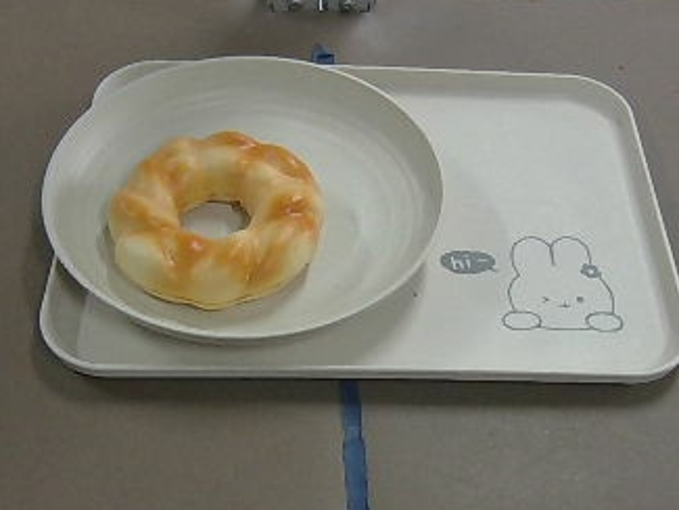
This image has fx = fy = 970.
What's the distance from my viewpoint to point <558, 433>?
[a] 43.0 centimetres
[b] 88.7 centimetres
a
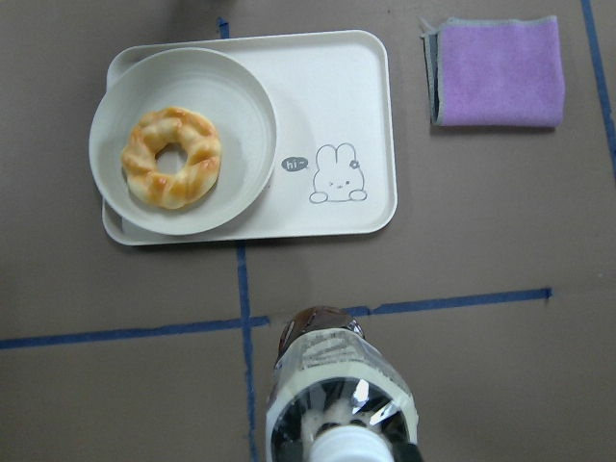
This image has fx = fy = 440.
What's the distance from my viewpoint to point <141, 192>?
[a] 76.3 centimetres
[b] 45.0 centimetres
[c] 129.6 centimetres
b
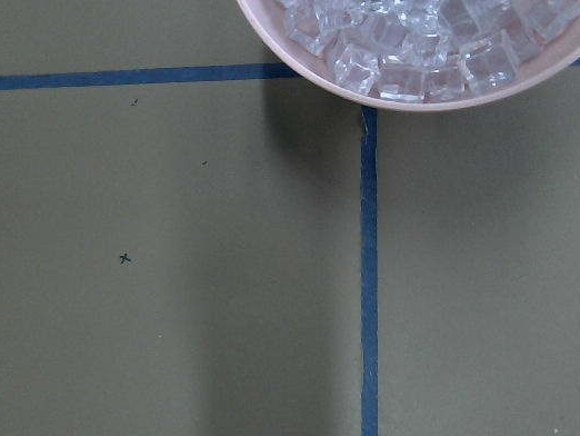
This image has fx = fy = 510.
What's the distance from my viewpoint to point <523, 48>?
[a] 25.9 centimetres
[b] 108.8 centimetres
[c] 67.4 centimetres
[d] 41.8 centimetres
a
